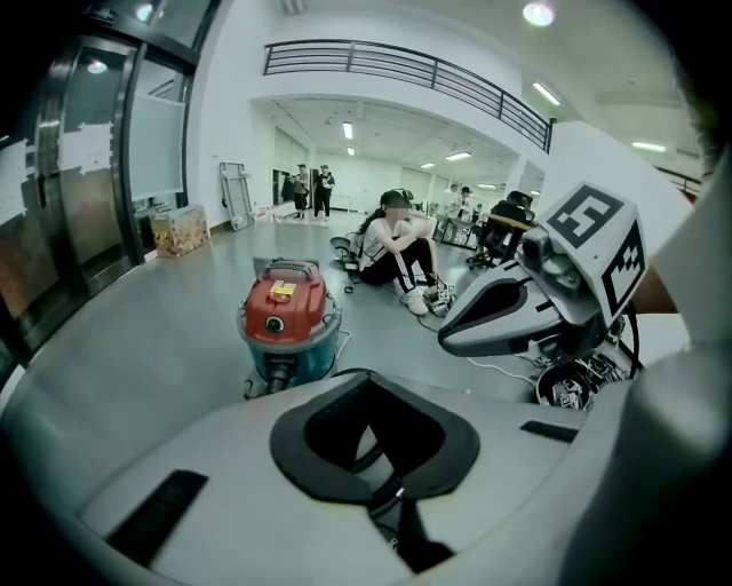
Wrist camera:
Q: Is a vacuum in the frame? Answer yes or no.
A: Yes.
